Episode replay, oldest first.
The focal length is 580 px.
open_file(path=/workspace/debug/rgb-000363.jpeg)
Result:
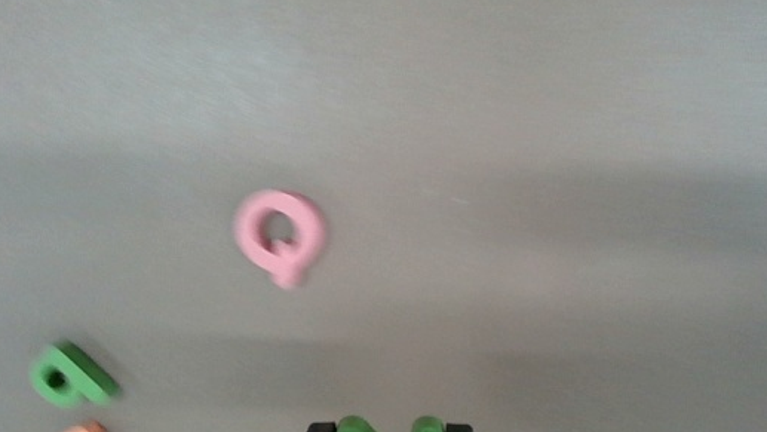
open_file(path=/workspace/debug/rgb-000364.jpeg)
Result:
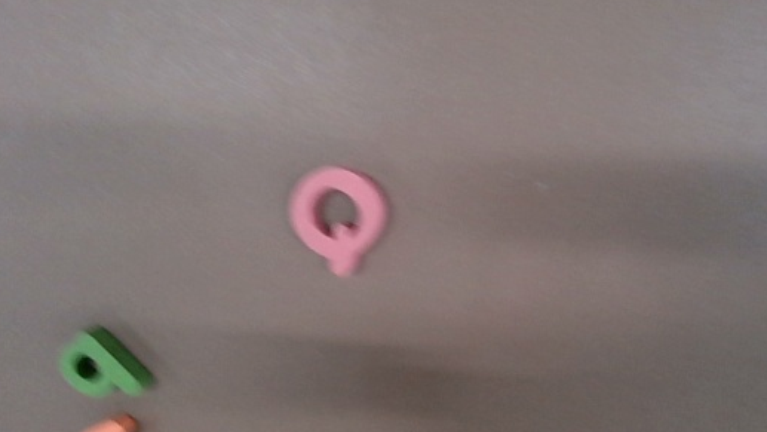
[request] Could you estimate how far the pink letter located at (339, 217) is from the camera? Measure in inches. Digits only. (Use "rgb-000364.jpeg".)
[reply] 8.5
